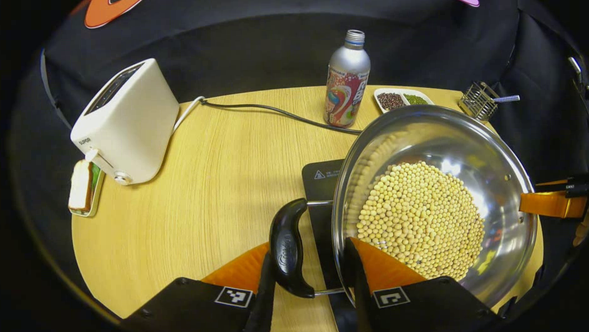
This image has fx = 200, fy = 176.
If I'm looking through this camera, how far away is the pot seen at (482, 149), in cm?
Depth: 17.2 cm.
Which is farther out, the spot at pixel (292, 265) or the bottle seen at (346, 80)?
The bottle seen at (346, 80) is the farther one.
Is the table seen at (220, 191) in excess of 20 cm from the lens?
Yep.
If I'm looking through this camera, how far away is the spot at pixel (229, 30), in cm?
About 32.4 cm from the camera.
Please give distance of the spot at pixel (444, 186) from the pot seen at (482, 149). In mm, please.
Straight line: 82 mm.
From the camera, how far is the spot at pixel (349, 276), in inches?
Around 4.4 in.
